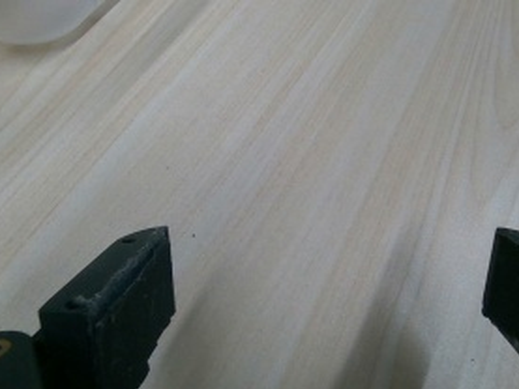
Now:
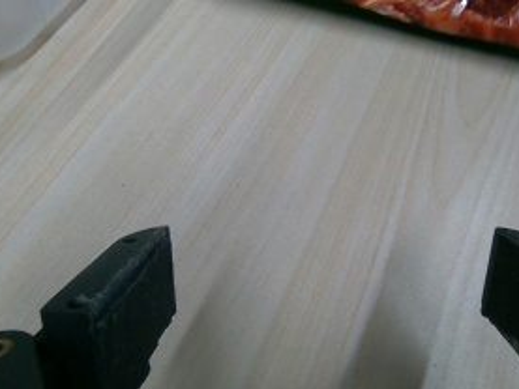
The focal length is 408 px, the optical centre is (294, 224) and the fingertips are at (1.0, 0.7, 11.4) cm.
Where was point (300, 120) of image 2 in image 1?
[341, 114]
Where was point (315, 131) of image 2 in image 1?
[356, 126]
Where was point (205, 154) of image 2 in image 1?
[248, 141]
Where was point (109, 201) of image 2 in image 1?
[154, 182]
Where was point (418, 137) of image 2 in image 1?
[456, 137]
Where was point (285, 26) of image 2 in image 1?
[326, 23]
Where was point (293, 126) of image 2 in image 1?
[334, 119]
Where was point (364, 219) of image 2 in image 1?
[404, 213]
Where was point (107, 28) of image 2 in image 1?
[153, 16]
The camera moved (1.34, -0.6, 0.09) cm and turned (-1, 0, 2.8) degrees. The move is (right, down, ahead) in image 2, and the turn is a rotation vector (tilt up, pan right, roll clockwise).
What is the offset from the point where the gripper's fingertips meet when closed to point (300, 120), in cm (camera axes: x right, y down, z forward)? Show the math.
Match in image 1: (341, 114)
Lens distortion: small
With the camera's turn undone = (341, 114) rotated by (1, 0, -2.8) degrees = (336, 104)
Parallax in x = 336 - 300 = 36 px
Pixels from centre = 336 - 294 = 42 px
Depth = (focal length · move right - pixels from centre · move ahead) / parallax = (408 · 1.34 - 42 · 0.09) / 36 = (546.72 - 3.78) / 36 = 542.94 / 36 = 15.1 cm
Right of the camera = (x - centre x) · depth / focal length = (300 - 294) · 15.1 / 408 = 0.2 cm
Down from the camera = (y - centre y) · depth / focal length = (120 - 224) · 15.1 / 408 = -3.8 cm
From the fingertips = (right, down, depth) - fingertips = (0.2, -3.8, 15.1) - (1.0, 0.7, 11.4) = (-0.8, -4.5, 3.7) cm
Would closing now pinch that exact spot? no
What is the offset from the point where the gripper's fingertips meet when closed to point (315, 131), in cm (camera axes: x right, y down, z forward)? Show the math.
Match in image 1: (356, 126)
Lens distortion: small
With the camera's turn undone = (356, 126) rotated by (1, 0, -2.8) degrees = (351, 116)
Parallax in x = 351 - 315 = 36 px
Pixels from centre = 351 - 294 = 57 px
Depth = (focal length · move right - pixels from centre · move ahead) / parallax = (408 · 1.34 - 57 · 0.09) / 36 = (546.72 - 5.13) / 36 = 541.59 / 36 = 15.0 cm
Right of the camera = (x - centre x) · depth / focal length = (315 - 294) · 15.0 / 408 = 0.8 cm
Down from the camera = (y - centre y) · depth / focal length = (131 - 224) · 15.0 / 408 = -3.4 cm
From the fingertips = (right, down, depth) - fingertips = (0.8, -3.4, 15.0) - (1.0, 0.7, 11.4) = (-0.2, -4.1, 3.6) cm
Would closing now pinch that exact spot? no
